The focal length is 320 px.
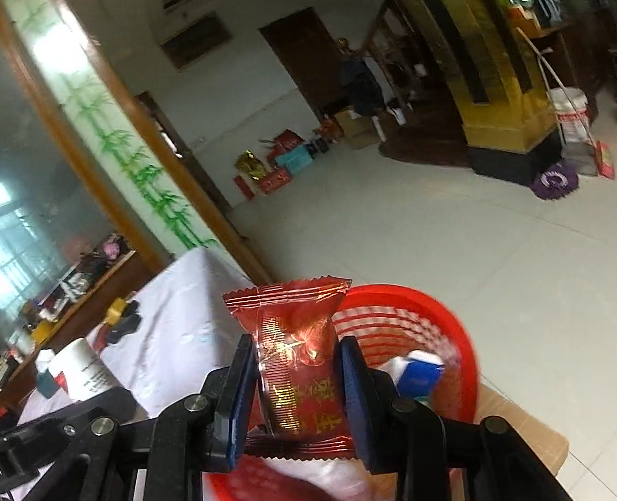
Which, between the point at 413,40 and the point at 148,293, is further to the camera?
the point at 413,40

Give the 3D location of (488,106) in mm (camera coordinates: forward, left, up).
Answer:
(1359, -968, 775)

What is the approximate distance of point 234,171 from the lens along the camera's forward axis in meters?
4.245

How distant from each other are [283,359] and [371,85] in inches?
114.44

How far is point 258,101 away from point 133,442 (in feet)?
15.148

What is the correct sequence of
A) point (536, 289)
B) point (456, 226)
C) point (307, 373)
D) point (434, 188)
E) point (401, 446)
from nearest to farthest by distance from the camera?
1. point (401, 446)
2. point (307, 373)
3. point (536, 289)
4. point (456, 226)
5. point (434, 188)

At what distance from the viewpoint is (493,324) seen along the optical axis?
98.5cm

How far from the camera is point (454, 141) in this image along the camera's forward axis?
6.649 ft

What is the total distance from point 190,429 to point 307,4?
5.314m

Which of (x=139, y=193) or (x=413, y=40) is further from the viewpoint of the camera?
(x=413, y=40)

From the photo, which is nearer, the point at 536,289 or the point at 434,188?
the point at 536,289

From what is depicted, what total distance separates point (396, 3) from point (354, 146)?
5.729 ft

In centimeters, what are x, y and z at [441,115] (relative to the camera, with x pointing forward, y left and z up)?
(225.8, -109.7, 111.4)

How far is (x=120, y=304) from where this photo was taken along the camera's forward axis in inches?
26.65

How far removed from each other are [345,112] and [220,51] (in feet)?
6.982

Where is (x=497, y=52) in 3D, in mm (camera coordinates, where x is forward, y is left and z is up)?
(1105, -935, 978)

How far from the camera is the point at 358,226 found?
210.9 cm

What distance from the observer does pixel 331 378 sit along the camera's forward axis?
102 millimetres

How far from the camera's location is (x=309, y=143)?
4172 millimetres

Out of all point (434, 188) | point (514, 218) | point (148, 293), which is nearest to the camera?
point (148, 293)

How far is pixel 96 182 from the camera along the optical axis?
0.846 metres

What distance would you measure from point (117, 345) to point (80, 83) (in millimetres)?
953

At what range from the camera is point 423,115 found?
2.474m
